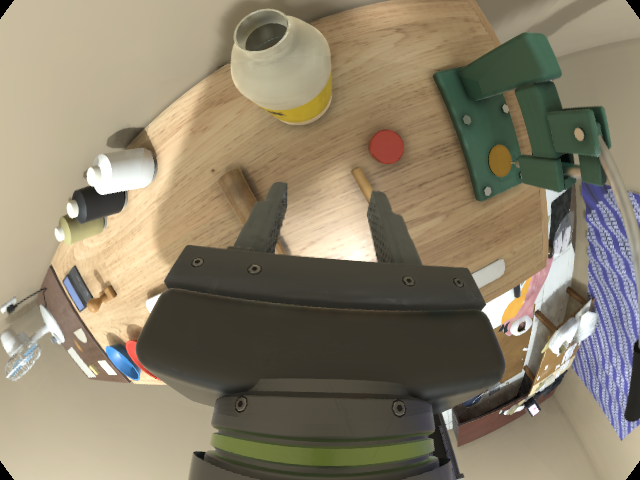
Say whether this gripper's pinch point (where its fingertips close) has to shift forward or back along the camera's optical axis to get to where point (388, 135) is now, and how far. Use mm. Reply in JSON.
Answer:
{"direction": "forward", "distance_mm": 80}

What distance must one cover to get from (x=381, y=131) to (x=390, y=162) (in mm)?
38

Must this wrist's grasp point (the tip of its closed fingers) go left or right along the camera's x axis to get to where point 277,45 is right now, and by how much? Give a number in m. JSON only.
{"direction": "left", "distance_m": 0.029}

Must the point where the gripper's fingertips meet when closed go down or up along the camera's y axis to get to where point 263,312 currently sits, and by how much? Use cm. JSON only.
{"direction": "down", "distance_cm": 4.8}

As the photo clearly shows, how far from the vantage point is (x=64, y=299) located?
428mm

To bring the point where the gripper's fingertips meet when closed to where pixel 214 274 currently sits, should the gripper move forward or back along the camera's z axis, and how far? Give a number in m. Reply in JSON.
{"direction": "back", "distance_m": 0.093}

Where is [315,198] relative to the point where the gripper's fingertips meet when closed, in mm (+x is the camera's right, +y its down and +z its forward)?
(-12, -23, 127)

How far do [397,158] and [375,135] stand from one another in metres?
0.037

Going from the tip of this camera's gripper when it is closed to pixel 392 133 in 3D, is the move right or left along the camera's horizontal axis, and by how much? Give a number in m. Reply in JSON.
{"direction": "right", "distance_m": 0.077}

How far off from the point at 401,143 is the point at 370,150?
0.125ft

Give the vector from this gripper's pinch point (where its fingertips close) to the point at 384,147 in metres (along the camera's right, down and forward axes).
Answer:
(0.068, -0.077, 0.085)

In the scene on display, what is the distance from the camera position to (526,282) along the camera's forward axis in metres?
1.082

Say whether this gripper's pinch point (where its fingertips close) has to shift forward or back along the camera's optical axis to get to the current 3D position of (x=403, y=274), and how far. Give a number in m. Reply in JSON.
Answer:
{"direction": "back", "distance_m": 0.086}

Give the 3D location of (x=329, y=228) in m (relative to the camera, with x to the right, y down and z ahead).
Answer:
(0.012, -0.015, 0.300)

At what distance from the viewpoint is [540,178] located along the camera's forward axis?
0.509 feet

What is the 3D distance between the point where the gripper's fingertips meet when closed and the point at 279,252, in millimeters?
145

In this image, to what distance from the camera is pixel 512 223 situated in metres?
0.279

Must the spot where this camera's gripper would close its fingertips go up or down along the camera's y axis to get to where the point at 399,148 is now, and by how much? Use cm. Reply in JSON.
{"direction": "up", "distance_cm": 7.6}

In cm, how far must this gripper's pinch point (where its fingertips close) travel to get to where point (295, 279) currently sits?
10.0

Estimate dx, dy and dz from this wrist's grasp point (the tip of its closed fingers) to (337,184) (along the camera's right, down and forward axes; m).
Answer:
(0.015, -0.039, 0.119)
